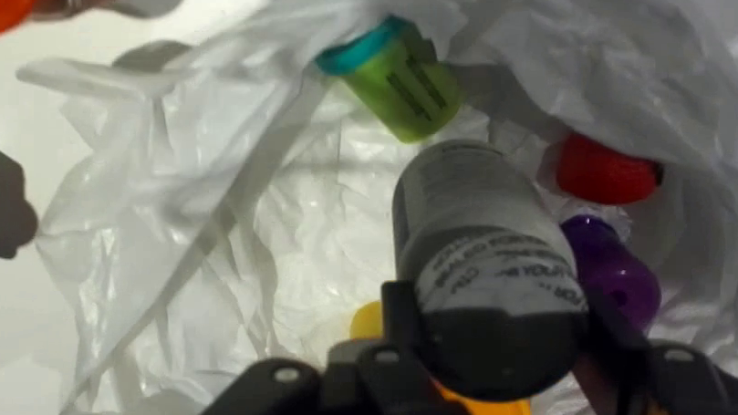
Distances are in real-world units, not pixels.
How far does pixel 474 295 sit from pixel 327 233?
20.9cm

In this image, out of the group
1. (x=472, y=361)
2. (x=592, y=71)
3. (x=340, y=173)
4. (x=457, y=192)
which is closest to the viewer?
(x=472, y=361)

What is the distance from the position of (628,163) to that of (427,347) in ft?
0.643

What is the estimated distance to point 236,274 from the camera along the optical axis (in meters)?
0.332

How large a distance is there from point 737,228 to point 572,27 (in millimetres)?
129

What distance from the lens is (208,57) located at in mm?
247

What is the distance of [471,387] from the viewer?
155 millimetres

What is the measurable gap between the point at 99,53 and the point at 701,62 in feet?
0.864

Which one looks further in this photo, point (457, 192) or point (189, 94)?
point (189, 94)

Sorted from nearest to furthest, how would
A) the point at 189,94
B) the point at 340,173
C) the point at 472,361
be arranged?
the point at 472,361, the point at 189,94, the point at 340,173

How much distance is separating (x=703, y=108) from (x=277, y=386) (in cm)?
23.6

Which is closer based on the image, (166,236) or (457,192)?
(457,192)

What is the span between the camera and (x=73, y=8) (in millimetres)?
228

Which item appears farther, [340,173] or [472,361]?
[340,173]

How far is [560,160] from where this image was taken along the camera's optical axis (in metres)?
0.337

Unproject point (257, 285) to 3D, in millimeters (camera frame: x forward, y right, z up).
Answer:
(343, -57, -40)

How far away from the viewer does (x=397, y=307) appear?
0.484ft

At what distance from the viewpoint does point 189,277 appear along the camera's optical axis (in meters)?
0.321

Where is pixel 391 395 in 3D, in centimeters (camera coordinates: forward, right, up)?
(11.1, 0.4, -3.1)

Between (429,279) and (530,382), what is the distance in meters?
0.034

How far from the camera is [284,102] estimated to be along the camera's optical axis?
249 millimetres

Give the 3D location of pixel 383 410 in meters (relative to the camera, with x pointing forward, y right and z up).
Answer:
(0.104, 0.002, -0.032)

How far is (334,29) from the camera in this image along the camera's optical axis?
0.246 meters
